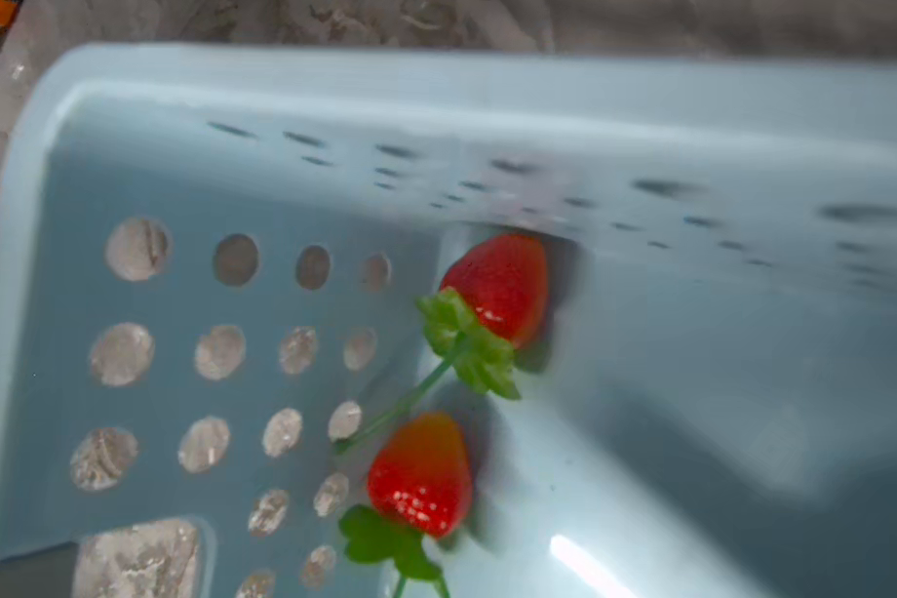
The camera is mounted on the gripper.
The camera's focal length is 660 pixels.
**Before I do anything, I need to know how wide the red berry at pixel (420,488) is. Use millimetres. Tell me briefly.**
It's about 21 mm across.

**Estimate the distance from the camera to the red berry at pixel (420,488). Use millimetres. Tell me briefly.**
134 mm, roughly.

